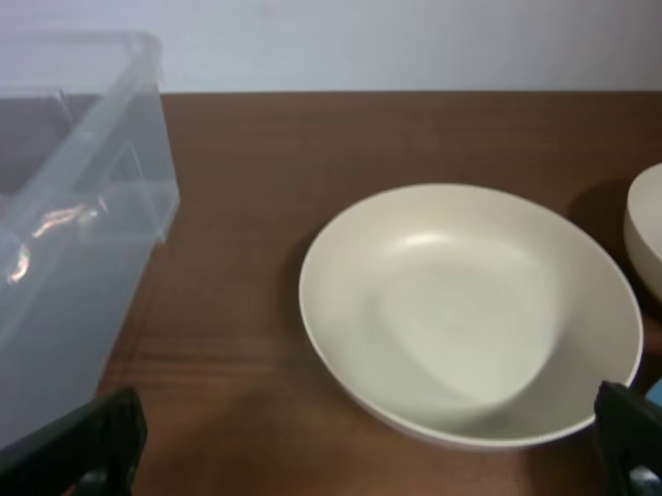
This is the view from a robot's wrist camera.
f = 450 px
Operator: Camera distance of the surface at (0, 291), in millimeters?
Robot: Its depth is about 202mm.
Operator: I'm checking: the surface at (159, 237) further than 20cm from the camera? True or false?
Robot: true
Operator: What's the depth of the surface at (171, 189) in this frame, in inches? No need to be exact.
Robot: 16in from the camera.
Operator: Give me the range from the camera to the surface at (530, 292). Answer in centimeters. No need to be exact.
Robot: 32cm or so.
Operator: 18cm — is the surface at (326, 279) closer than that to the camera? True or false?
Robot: false
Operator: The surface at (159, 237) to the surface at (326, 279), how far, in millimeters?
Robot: Just about 162mm.
